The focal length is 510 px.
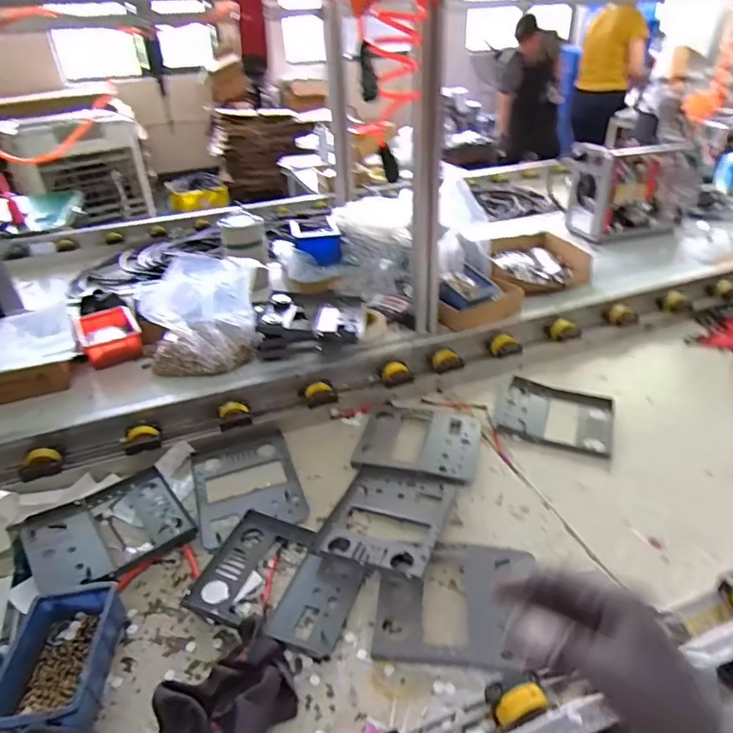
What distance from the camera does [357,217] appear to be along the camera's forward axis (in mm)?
1197

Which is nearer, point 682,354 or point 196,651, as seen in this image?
point 196,651

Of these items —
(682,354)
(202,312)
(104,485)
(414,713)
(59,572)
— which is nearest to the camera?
(414,713)

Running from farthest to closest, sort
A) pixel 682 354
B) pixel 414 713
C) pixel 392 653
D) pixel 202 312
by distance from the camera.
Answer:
pixel 682 354 > pixel 202 312 > pixel 392 653 > pixel 414 713

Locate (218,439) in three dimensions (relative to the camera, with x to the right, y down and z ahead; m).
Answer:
(-0.238, 0.117, 0.827)

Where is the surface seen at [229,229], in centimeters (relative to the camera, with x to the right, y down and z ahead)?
(-30.1, -30.1, 113.3)

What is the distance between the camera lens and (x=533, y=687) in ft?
1.532

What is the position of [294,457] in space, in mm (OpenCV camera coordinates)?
(-113, 143, 811)

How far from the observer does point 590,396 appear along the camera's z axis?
908 mm

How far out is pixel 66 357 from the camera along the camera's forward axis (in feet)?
2.869

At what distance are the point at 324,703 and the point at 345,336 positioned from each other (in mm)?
560

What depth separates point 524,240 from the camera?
1297mm

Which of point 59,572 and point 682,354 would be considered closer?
point 59,572

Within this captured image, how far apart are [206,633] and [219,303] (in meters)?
0.495

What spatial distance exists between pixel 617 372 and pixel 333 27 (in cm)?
93.0

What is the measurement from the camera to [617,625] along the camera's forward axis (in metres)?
0.289

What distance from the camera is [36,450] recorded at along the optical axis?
0.750 metres

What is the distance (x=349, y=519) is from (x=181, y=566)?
0.742 feet

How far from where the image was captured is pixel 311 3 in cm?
107.5

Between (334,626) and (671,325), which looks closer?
(334,626)

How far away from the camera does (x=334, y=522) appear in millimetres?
697

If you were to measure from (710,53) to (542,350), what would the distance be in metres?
2.074

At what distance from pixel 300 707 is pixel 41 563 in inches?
14.71
